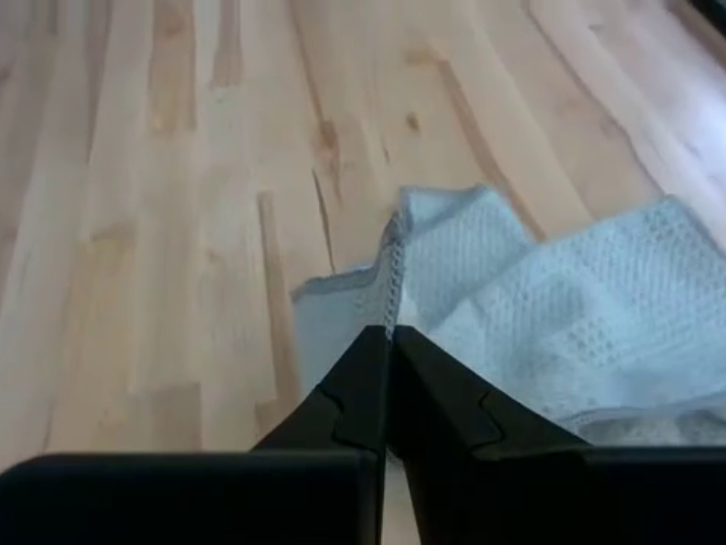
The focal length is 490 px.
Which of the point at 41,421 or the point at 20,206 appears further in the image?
the point at 20,206

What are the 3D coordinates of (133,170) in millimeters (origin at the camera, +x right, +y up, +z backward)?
(-178, 79, -375)

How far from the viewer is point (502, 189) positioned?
345 millimetres

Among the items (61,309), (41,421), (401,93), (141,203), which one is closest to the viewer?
(41,421)

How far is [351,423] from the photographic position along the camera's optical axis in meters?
0.065

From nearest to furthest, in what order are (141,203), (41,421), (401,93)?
1. (41,421)
2. (141,203)
3. (401,93)

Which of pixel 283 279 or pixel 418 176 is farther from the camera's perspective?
pixel 418 176

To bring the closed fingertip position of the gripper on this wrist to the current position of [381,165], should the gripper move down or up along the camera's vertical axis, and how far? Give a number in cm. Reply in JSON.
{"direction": "up", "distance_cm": 9.6}

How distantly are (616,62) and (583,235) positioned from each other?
0.631 feet

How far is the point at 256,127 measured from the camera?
0.393 metres

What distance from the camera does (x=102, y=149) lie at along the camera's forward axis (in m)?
0.390

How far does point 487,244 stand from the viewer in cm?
30.9

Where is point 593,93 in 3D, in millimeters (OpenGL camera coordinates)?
(183, 142, -393)

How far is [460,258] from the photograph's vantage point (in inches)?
12.03

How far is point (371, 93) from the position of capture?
0.406m

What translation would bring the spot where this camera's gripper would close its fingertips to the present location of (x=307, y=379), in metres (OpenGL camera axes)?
(-0.039, -0.042, -0.169)

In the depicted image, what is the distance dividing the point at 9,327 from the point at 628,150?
44.0 centimetres

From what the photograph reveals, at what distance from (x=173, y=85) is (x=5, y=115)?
149mm

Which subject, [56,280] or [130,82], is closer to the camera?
[56,280]

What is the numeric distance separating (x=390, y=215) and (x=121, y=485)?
0.310 metres

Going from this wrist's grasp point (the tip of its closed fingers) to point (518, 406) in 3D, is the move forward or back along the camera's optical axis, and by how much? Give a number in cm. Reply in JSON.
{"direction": "back", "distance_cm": 3.9}

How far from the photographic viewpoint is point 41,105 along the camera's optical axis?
1.391ft

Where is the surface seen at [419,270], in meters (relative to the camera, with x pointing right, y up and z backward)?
(0.034, 0.001, -0.303)

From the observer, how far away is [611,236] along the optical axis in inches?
12.31

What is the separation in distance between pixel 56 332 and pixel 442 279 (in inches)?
9.59

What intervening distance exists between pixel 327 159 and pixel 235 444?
8.31 inches

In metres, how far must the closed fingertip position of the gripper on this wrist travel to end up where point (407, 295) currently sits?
0.185
